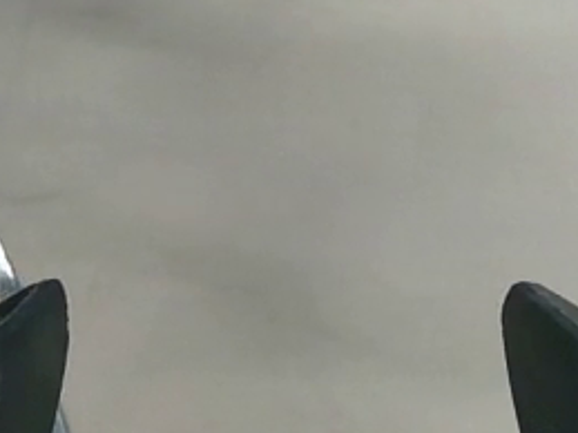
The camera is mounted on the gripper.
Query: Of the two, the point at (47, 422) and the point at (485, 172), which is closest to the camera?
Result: the point at (47, 422)
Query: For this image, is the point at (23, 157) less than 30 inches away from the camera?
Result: yes
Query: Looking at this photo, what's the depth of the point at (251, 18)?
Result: 14 inches
